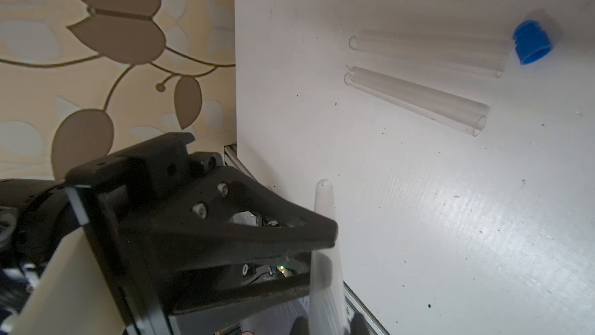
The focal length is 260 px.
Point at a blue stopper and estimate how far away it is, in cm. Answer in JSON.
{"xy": [530, 37], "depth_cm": 15.4}
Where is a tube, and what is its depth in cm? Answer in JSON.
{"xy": [463, 113], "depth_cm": 20.0}
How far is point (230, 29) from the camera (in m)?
0.554
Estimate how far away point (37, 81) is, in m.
0.430
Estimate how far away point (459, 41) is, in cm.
19.2
